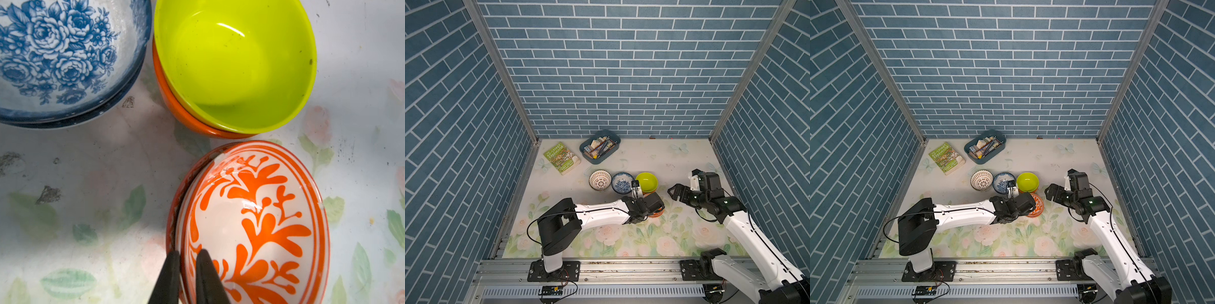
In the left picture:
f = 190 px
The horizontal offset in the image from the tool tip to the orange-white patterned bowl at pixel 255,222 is 5.3 cm right.
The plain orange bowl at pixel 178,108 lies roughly 7.8 cm from the fingertips.
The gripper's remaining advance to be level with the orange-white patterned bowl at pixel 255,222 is 4.7 cm.
